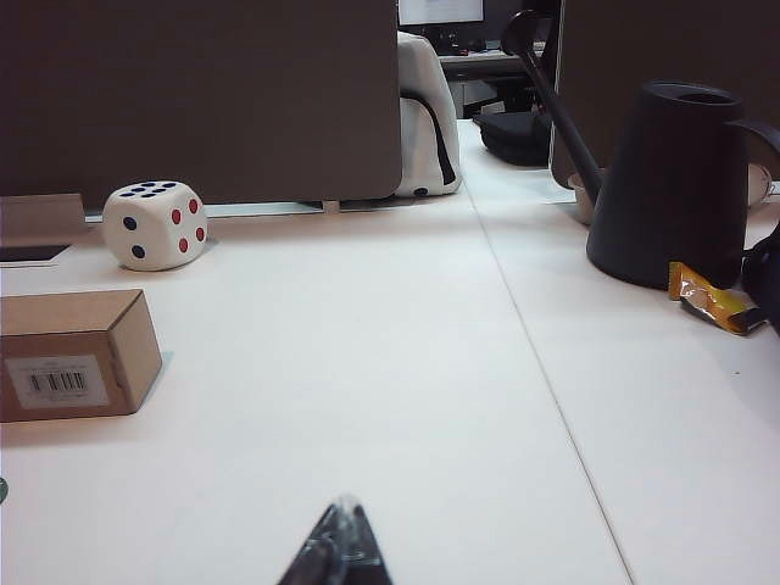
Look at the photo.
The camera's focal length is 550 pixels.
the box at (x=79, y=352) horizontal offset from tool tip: Left 20.4 cm
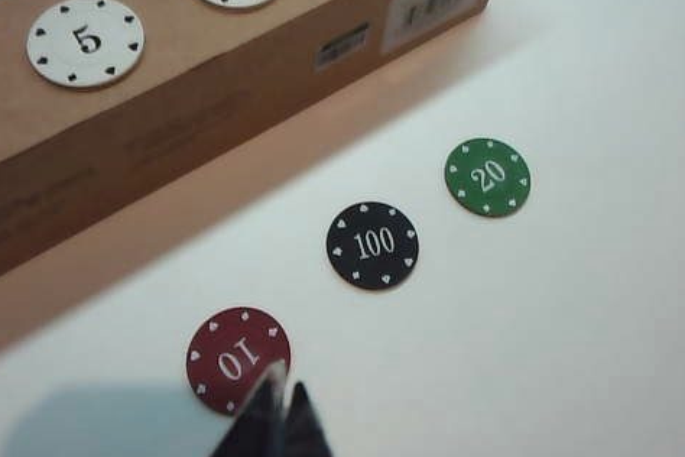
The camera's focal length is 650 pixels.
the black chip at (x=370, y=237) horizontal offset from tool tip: Right 1.9 cm
